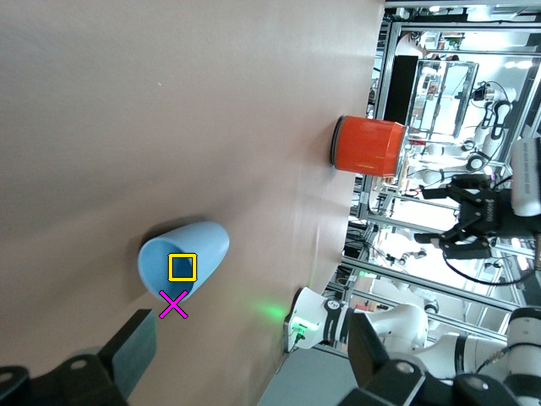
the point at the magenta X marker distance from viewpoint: 0.459m
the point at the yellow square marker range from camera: 0.419m
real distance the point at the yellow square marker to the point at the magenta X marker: 0.077m
